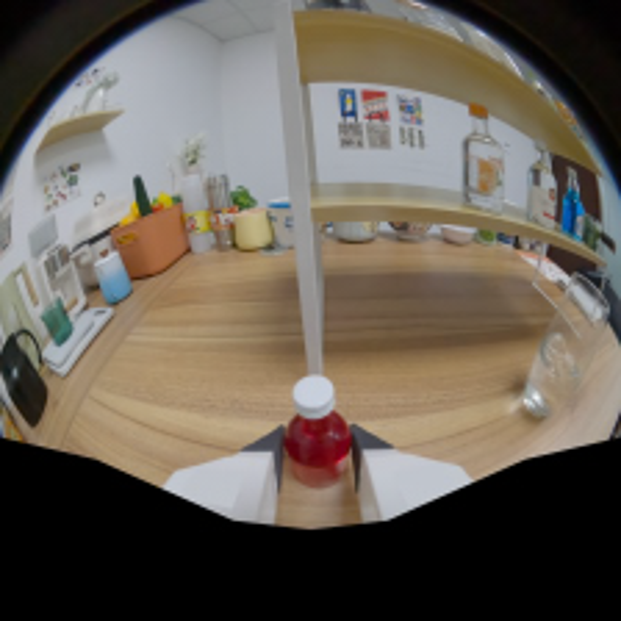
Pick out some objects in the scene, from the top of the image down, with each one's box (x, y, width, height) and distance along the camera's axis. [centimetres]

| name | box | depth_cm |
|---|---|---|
| clear glass bottle | [463, 103, 42, 110] | 11.3 |
| clear glass bottle | [208, 175, 25, 77] | 52.4 |
| orange storage basket | [111, 205, 78, 72] | 45.9 |
| yellow ceramic pot | [236, 208, 38, 42] | 52.3 |

